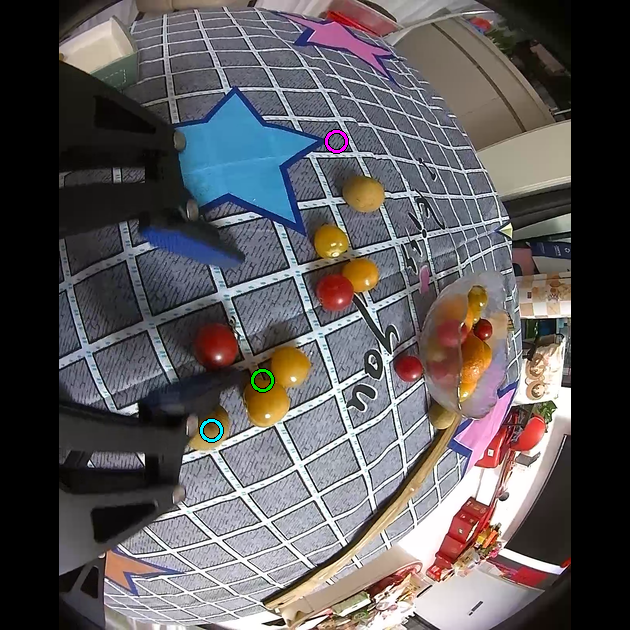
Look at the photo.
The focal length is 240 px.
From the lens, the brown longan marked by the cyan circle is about 98mm away.
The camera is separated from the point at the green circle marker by 121mm.
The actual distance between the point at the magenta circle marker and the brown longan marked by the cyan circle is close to 211mm.
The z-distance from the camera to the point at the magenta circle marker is 153mm.
